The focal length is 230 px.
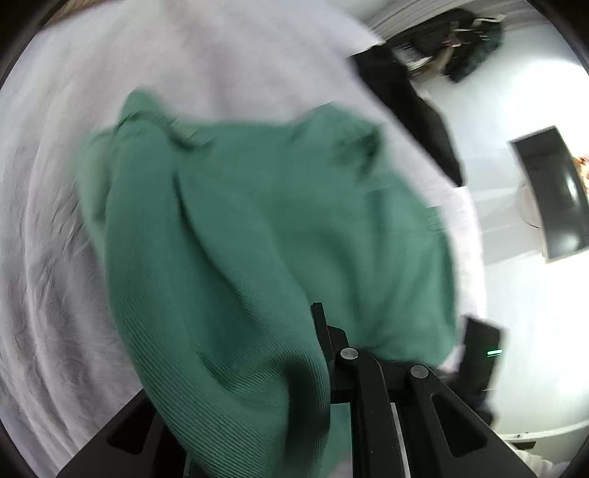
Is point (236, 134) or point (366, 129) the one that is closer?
point (236, 134)

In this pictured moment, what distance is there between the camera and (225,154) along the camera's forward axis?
0.152 m

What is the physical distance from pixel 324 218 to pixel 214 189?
96mm

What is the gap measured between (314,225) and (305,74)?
23.2cm

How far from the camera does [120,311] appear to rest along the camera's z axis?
0.061 m

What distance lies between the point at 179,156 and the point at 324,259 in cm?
13.1

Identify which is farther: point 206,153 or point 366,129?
point 366,129

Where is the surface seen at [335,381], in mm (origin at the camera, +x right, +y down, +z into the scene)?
(15, 47, 71)

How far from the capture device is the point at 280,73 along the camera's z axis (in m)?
0.217

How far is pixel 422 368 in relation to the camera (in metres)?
0.068

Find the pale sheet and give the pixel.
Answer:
(221, 55)

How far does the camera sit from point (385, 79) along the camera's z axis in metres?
0.336

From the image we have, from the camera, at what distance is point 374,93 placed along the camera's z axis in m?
0.357

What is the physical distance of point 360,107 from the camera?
0.300 metres

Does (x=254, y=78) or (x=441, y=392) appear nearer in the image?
(x=441, y=392)

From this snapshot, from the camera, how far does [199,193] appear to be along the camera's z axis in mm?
124

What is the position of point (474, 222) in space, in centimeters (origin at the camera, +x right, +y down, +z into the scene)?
(52.6, -8.1, 50.4)

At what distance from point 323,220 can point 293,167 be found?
5.3 centimetres
